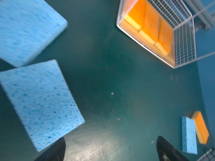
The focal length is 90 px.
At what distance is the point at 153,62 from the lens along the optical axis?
31.6 cm

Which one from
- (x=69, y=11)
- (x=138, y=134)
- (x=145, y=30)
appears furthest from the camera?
(x=145, y=30)

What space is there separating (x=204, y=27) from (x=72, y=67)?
0.791m

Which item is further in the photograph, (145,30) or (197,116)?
(197,116)

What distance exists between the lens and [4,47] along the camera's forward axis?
5.48 inches

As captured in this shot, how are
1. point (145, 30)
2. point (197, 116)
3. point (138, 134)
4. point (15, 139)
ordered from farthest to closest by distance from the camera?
point (197, 116), point (145, 30), point (138, 134), point (15, 139)

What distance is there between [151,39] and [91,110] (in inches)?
10.63

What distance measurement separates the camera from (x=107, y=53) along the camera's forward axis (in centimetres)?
23.3

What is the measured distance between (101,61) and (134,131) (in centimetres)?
19.0

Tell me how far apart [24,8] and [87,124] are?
21.5 cm

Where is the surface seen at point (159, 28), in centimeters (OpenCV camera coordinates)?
(18.1, -16.8, 31.5)

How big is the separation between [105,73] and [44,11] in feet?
0.506

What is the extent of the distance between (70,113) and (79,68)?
0.279ft

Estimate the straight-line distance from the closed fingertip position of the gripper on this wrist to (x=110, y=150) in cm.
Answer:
13.2

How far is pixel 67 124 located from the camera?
0.154m

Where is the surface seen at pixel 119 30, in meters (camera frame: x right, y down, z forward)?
(0.036, -0.135, 0.268)

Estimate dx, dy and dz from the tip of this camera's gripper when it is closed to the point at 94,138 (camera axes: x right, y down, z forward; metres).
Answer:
(-0.030, 0.057, 0.089)

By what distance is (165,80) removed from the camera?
1.092ft

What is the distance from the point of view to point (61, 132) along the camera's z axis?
0.485 feet

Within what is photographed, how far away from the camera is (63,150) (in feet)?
0.283

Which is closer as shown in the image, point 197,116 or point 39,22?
point 39,22

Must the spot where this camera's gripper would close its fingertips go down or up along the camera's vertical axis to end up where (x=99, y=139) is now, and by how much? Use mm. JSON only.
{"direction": "down", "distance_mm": 62}

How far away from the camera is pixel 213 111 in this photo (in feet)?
1.484

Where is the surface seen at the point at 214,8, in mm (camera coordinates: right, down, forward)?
(558, -352, 462)

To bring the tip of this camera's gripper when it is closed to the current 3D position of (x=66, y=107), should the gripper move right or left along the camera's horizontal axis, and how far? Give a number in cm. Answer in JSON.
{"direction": "left", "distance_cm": 7.5}

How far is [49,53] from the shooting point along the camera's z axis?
17.4 centimetres
